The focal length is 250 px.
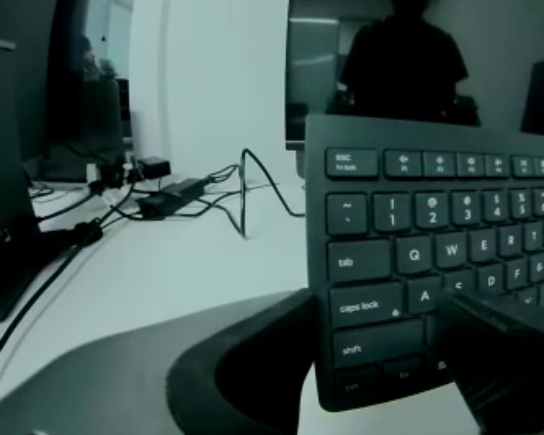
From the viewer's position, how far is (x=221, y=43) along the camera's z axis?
0.56m

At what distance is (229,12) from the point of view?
20.68 inches

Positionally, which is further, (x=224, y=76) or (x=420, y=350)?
(x=224, y=76)

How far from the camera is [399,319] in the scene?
0.09m

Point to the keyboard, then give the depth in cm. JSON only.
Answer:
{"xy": [502, 224], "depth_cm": 7.5}

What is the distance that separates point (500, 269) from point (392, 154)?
74 millimetres

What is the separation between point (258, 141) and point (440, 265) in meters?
0.60

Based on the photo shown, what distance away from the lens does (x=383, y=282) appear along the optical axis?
0.09 meters

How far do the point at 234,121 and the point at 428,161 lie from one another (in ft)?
2.01

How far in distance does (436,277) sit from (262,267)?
0.781 feet

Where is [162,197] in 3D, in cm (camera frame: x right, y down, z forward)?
(-19.8, -3.2, 46.9)

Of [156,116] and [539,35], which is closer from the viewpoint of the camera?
[539,35]

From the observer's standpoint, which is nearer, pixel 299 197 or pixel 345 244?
pixel 345 244

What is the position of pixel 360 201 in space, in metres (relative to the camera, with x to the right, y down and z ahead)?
(0.033, -0.005, 0.089)

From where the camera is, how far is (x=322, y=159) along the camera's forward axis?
0.302 ft

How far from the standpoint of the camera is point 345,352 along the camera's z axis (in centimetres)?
9.1

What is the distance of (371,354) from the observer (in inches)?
3.53

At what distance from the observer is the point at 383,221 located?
3.45 inches
